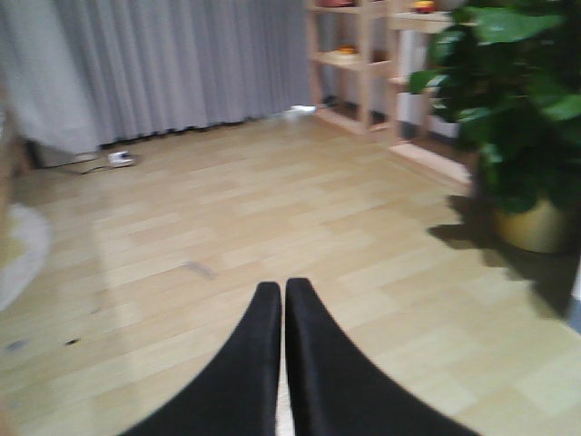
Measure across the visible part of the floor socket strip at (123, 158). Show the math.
Actual size ≈ 16.4 cm
Edges: (108, 160), (135, 157)
Apparent size = √((135 − 108)² + (160 − 157)²) = 27 px
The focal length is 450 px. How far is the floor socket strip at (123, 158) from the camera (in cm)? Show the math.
Distance from the camera = focal length × actual size ÷ apparent size = 450 × 16.4 ÷ 27 = 273.3 cm
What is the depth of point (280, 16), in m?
3.249
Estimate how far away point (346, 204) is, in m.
2.045
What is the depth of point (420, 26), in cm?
217.5
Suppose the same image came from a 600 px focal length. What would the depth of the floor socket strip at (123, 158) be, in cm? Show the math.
Distance from the camera = focal length × actual size ÷ apparent size = 600 × 16.4 ÷ 27 = 364.4 cm
